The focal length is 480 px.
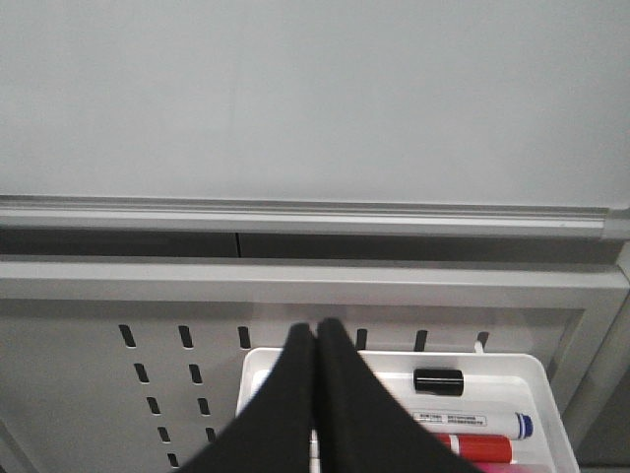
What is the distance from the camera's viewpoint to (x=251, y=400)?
0.263ft

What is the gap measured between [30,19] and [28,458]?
40.7 cm

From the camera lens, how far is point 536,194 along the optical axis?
9.70 inches

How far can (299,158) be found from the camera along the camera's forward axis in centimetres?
23.7

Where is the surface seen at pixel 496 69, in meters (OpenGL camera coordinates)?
(0.076, 0.067, -0.209)

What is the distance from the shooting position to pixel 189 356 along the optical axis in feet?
1.132

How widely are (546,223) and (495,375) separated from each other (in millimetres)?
132

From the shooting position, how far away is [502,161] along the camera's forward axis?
235 millimetres

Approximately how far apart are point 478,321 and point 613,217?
0.107 m

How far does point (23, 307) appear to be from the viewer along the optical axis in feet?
1.037

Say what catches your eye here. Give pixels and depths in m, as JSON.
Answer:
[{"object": "white tray", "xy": [546, 395], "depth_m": 0.312}, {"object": "perforated panel", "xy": [99, 356], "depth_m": 0.348}, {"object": "red marker", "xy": [482, 448], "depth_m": 0.290}, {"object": "loose black cap", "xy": [440, 380], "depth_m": 0.323}]

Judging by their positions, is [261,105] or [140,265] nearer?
[261,105]

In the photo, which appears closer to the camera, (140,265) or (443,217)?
(443,217)

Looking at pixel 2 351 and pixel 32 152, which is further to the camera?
pixel 2 351

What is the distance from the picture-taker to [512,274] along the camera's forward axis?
286 millimetres

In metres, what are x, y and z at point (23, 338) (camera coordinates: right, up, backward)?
(-0.205, -0.078, -0.337)

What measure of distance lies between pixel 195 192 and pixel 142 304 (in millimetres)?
105

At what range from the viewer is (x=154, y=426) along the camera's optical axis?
1.331 feet
